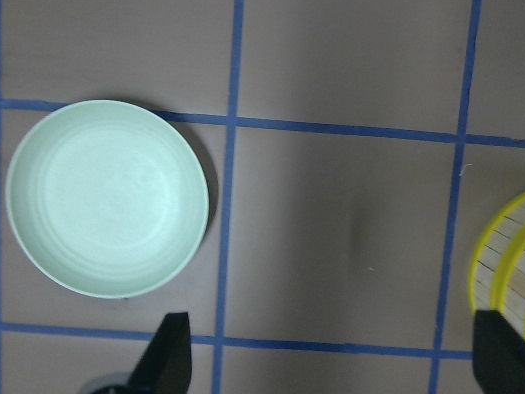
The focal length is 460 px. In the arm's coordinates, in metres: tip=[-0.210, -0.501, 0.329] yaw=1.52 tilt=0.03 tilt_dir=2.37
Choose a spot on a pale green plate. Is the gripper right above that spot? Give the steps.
Pale green plate: at (106, 189)
Going straight down, the gripper lands at: (299, 182)
Gap right in the image ≈ -0.202 m
Gap up in the image ≈ -0.003 m
Image right, in the arm's axes = (cos(yaw), sin(yaw)) = (cos(1.52), sin(1.52)) = (0.051, 0.999)
Image up, in the arm's axes = (-sin(yaw), cos(yaw)) = (-0.999, 0.051)
Move = gap right · image right + gap up · image up = -0.202 · (0.051, 0.999) + (-0.003) · (-0.999, 0.051) = (-0.007, -0.202) m
New position = tip + move = (-0.210, -0.501) + (-0.007, -0.202) = (-0.217, -0.703) m
Distance to move = √((-0.007)² + (-0.202)²) = 0.202 m
Lined up (within 0.02 m)? 0.202 ≥ 0.02, so no
